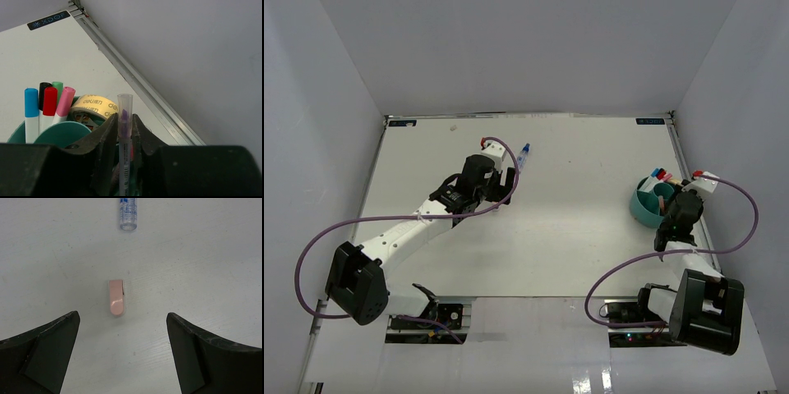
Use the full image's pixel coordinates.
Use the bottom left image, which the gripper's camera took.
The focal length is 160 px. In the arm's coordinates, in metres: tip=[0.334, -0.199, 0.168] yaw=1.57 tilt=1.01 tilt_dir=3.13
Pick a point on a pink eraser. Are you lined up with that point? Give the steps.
Pink eraser: at (116, 302)
Spot straight below the gripper: (124, 316)
Gap right in the picture ≈ -0.012 m
Gap up in the picture ≈ 0.023 m
Picture right, in the arm's axes = (cos(yaw), sin(yaw)) = (cos(1.57), sin(1.57)) = (0.001, 1.000)
Picture up, in the arm's axes = (-sin(yaw), cos(yaw)) = (-1.000, 0.001)
Move = gap right × picture right + gap up × picture up = -0.012 × (0.001, 1.000) + 0.023 × (-1.000, 0.001) = (-0.023, -0.012) m
Target = tip + move = (0.334, -0.199) + (-0.023, -0.012) = (0.311, -0.211) m
Length of the move = √((-0.023)² + (-0.012)²) = 0.026 m
Lined up (within 0.02 m)? 0.026 ≥ 0.02, so no
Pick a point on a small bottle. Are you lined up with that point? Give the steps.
Small bottle: at (127, 212)
Spot straight below the gripper: (124, 316)
Gap right in the picture ≈ 0.007 m
Gap up in the picture ≈ 0.187 m
Picture right, in the arm's axes = (cos(yaw), sin(yaw)) = (cos(1.57), sin(1.57)) = (0.001, 1.000)
Picture up, in the arm's axes = (-sin(yaw), cos(yaw)) = (-1.000, 0.001)
Move = gap right × picture right + gap up × picture up = 0.007 × (0.001, 1.000) + 0.187 × (-1.000, 0.001) = (-0.187, 0.007) m
Target = tip + move = (0.334, -0.199) + (-0.187, 0.007) = (0.147, -0.192) m
Length of the move = √((-0.187)² + 0.007²) = 0.187 m
Lined up (within 0.02 m)? 0.187 ≥ 0.02, so no
